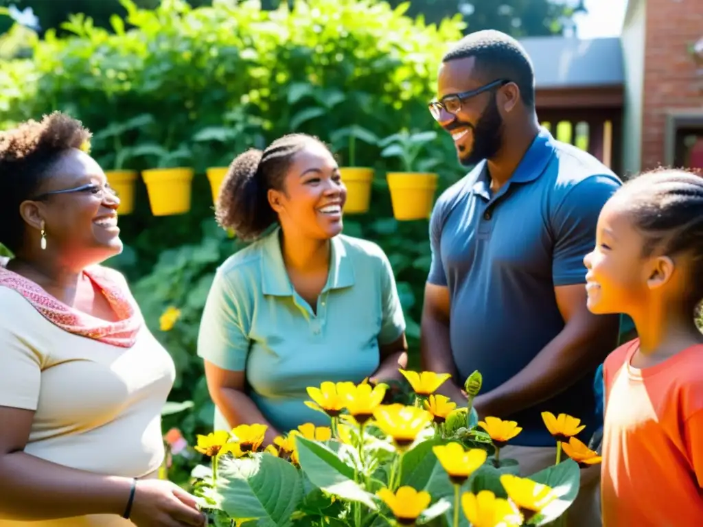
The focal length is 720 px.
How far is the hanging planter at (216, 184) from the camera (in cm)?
362.5
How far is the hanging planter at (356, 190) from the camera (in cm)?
351.6
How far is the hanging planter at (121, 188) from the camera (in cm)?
384.2
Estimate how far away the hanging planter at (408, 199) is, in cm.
348.8
